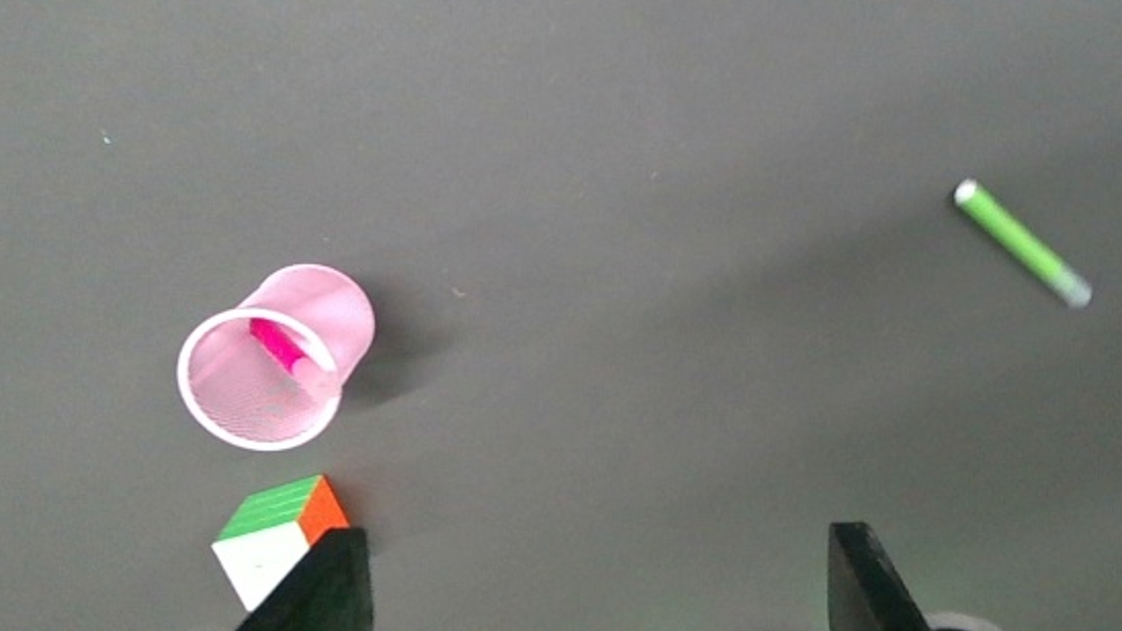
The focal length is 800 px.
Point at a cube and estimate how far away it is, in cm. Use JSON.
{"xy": [273, 527], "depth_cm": 53.4}
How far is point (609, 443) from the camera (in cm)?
59.4
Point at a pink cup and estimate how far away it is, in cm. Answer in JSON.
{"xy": [265, 367], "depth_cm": 51.5}
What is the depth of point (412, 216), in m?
0.53
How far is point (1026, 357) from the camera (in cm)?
59.4
